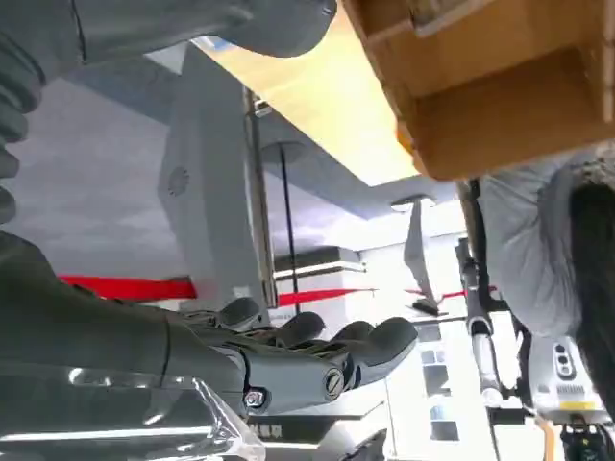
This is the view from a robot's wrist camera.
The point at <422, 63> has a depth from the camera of 0.25 m.
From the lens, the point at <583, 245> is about 0.75 m away.
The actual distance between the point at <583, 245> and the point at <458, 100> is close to 0.64 m.
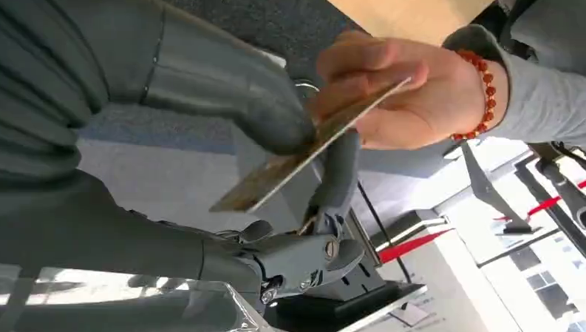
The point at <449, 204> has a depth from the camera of 5.27 m.
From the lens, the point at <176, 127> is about 1.49 m away.
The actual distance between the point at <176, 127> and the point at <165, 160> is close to 0.25 m.
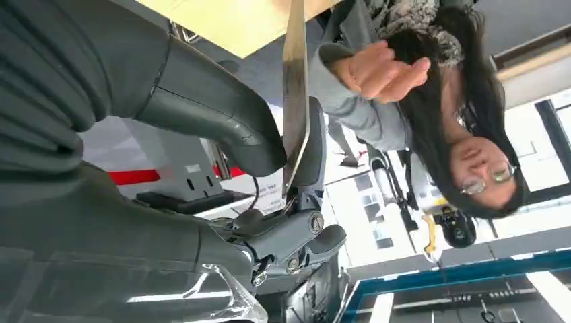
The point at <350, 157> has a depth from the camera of 3.59 m.
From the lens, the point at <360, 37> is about 0.72 m away.
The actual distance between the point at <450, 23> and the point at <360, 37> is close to 0.25 m.
